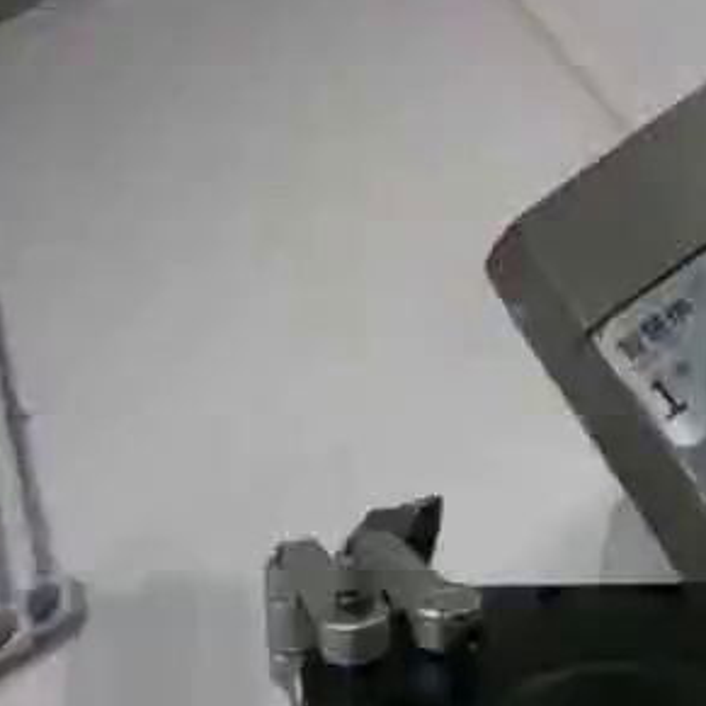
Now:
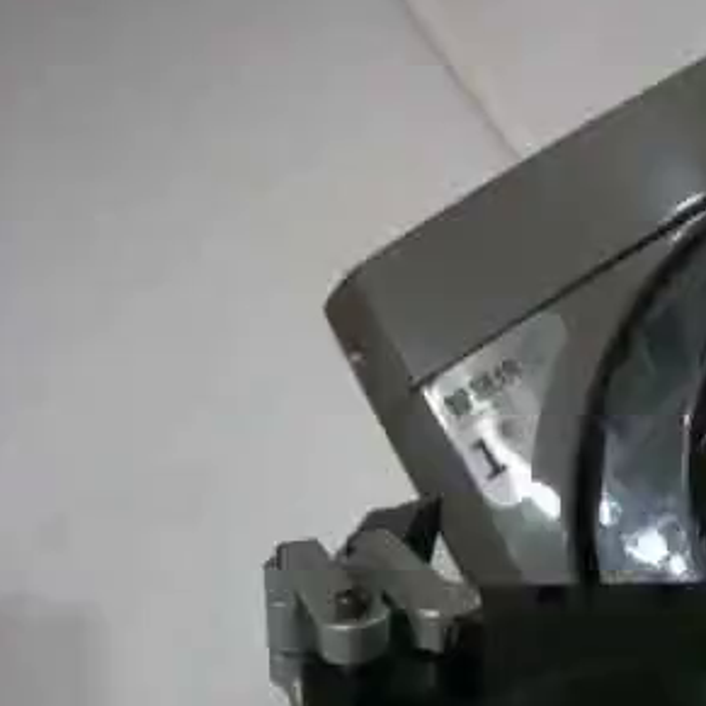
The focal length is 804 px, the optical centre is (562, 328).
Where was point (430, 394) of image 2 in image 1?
[600, 339]
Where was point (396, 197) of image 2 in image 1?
[515, 182]
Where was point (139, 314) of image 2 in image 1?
[279, 309]
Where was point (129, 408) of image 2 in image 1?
[276, 398]
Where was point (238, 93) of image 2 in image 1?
[358, 94]
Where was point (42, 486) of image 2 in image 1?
[202, 473]
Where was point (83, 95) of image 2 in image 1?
[216, 109]
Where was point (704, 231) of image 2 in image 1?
out of view
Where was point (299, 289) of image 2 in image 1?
[427, 277]
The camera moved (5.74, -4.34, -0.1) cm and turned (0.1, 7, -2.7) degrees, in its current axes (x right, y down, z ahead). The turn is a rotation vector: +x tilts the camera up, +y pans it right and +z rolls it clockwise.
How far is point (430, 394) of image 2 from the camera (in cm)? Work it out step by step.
Same point in image 1: (600, 339)
Lens distortion: small
Corrected for the turn = (600, 339) rotated by (-0.1, -7, 2.7) degrees = (501, 340)
Disparity in x = 501 - 430 = 71 px
Pixels from centre = 501 - 562 = -61 px
Depth = (focal length * move right - pixels from centre * move ahead) / disparity = (804 * 5.74 - (-61) * (-0.1)) / 71 = (4614.96 - 6.1) / 71 = 4608.86 / 71 = 64.9 cm
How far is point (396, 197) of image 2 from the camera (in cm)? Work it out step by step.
Same point in image 1: (515, 182)
Lens distortion: small
Corrected for the turn = (515, 182) rotated by (-0.1, -7, 2.7) degrees = (422, 177)
Disparity in x = 422 - 396 = 26 px
Pixels from centre = 422 - 562 = -140 px
Depth = (focal length * move right - pixels from centre * move ahead) / disparity = (804 * 5.74 - (-140) * (-0.1)) / 26 = (4614.96 - 14) / 26 = 4600.96 / 26 = 177.0 cm
